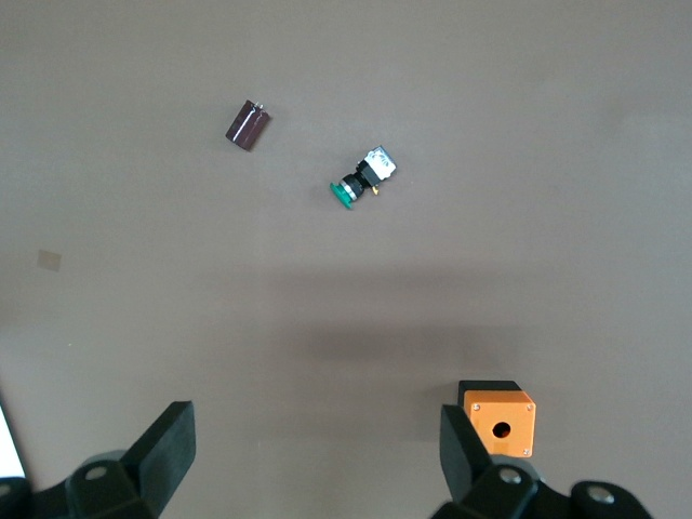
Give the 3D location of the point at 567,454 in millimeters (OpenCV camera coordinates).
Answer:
(300, 266, 570)

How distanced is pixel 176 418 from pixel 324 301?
0.41 metres

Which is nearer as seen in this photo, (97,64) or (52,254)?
(97,64)

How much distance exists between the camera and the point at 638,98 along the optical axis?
0.50m

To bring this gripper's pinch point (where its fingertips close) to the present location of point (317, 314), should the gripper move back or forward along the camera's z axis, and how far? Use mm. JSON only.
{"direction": "forward", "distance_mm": 383}

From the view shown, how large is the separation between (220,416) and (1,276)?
0.34 metres

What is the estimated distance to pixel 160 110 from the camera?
0.51m

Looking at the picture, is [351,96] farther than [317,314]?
No

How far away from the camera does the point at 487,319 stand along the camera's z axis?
1.782 ft

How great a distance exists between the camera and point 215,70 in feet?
1.65

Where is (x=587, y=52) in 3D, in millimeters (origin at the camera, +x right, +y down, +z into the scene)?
(284, -248, 492)

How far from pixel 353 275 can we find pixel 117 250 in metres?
0.31

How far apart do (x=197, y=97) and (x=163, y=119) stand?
50mm

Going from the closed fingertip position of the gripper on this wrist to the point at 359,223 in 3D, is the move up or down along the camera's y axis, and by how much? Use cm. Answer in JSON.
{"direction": "up", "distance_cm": 10.7}

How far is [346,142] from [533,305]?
31.7cm

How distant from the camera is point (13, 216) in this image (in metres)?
0.54

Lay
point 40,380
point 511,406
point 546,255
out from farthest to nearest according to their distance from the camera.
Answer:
point 40,380 → point 546,255 → point 511,406

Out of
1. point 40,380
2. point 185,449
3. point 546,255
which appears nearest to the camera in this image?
point 185,449

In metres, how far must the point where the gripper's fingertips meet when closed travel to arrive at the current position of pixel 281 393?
0.42

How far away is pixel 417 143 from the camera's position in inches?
20.12

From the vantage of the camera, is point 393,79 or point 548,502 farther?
point 393,79

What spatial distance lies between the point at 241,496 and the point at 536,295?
49.2 cm

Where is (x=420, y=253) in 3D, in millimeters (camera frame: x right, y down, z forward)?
(90, -10, 532)

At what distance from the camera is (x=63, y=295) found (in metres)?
0.55

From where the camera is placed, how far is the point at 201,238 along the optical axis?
53.4cm

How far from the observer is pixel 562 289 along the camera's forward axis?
53.5cm

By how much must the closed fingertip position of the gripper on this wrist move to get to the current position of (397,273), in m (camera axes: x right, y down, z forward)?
(0.073, -0.045, 0.372)
